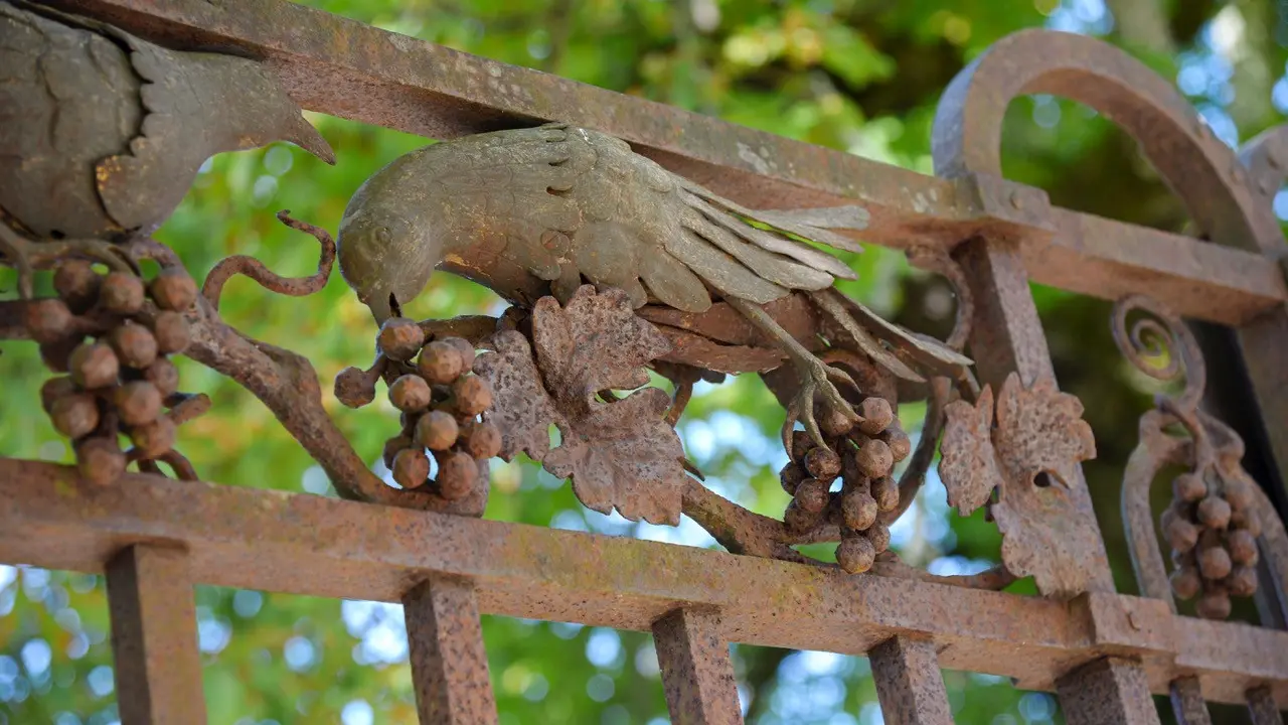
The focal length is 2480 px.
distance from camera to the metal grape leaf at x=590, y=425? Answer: 1.043 m
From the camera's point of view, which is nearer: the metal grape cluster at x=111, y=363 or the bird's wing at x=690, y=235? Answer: The metal grape cluster
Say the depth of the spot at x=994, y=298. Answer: 1.240 m
